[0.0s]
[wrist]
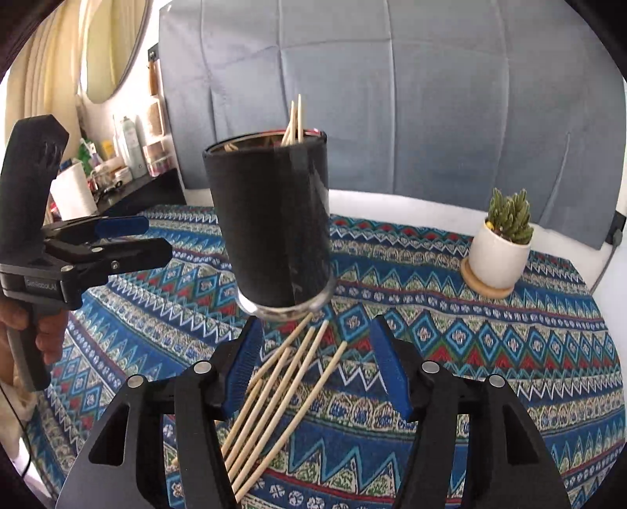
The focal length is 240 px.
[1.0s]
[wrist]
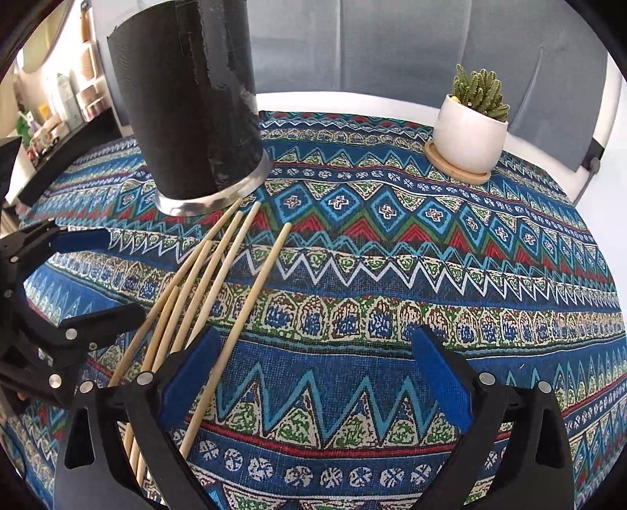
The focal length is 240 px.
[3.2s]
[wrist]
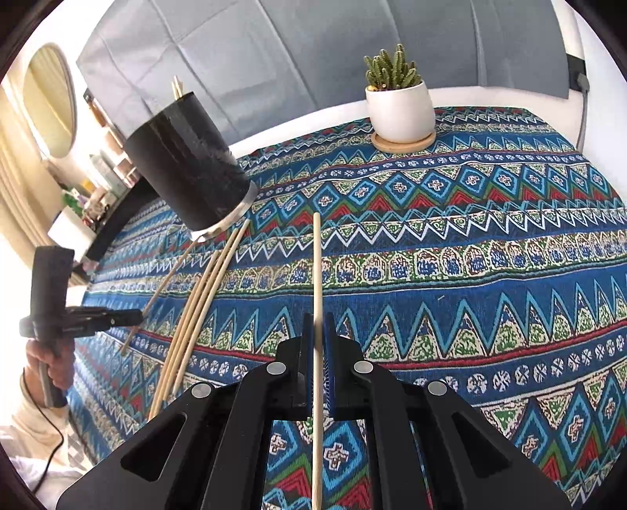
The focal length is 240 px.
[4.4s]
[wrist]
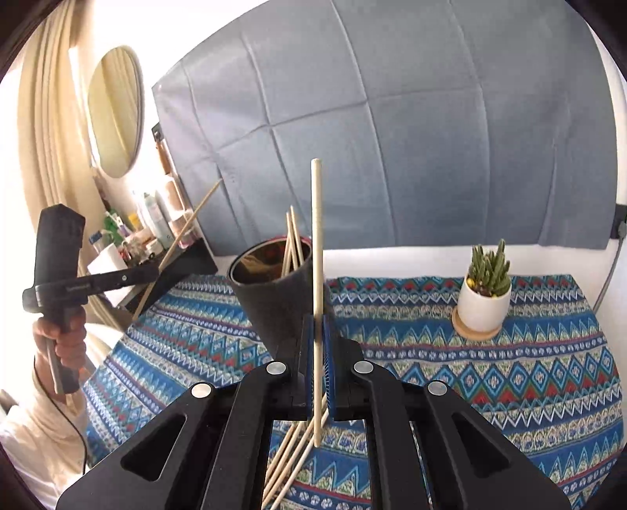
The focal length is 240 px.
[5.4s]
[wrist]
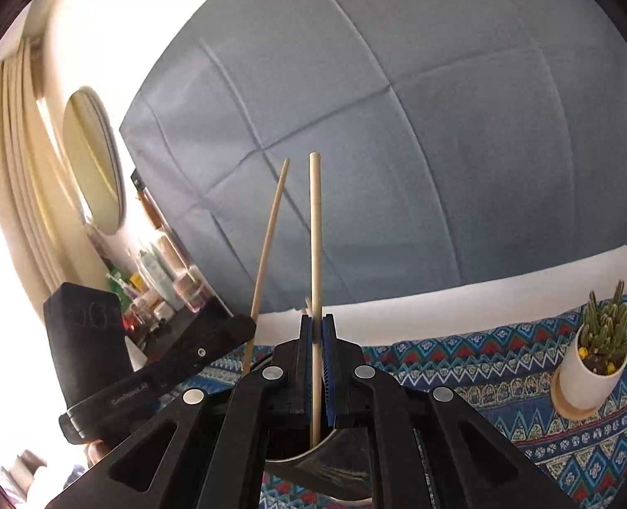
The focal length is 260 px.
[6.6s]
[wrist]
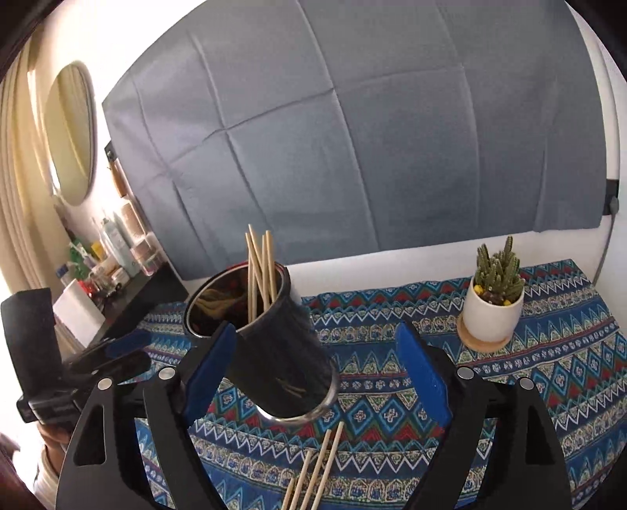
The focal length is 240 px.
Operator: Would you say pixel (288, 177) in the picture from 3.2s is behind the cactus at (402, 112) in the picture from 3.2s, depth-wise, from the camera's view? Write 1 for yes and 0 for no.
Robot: 1
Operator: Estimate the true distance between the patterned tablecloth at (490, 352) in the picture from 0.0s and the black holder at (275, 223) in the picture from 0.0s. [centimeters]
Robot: 23.2
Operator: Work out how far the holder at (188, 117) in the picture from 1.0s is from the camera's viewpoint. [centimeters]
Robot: 11.8
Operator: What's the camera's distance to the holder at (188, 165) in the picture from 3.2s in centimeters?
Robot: 21.9
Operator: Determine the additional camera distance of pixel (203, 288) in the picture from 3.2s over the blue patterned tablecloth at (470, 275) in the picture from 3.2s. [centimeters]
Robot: 9.3
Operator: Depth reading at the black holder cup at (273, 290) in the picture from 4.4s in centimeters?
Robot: 22.9
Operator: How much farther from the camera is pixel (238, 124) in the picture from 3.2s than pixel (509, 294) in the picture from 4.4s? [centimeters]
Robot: 24.4
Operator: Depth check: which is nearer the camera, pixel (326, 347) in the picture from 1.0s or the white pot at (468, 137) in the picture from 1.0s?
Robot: pixel (326, 347) in the picture from 1.0s
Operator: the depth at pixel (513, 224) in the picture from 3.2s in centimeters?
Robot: 13.5
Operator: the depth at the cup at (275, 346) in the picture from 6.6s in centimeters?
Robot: 17.7
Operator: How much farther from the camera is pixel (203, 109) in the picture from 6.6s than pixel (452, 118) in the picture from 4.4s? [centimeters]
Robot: 5.0
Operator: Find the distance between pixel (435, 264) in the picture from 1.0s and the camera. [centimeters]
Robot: 14.0
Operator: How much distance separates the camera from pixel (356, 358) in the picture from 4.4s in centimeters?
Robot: 8.7
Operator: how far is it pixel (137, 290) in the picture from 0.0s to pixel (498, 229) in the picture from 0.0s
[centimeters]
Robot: 47.4
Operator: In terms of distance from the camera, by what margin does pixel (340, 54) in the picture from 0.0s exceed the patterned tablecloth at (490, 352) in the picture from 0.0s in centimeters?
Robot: 12.7
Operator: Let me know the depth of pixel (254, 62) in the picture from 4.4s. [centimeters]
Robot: 36.7
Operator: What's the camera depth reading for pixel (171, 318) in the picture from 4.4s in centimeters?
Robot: 50.2
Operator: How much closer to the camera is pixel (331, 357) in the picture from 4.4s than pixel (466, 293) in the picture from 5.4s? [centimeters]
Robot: 25.5
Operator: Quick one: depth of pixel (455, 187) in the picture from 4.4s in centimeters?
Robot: 37.3
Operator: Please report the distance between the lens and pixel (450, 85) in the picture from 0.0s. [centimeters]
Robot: 26.9
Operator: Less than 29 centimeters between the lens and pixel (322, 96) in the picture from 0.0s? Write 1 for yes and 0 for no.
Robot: 0
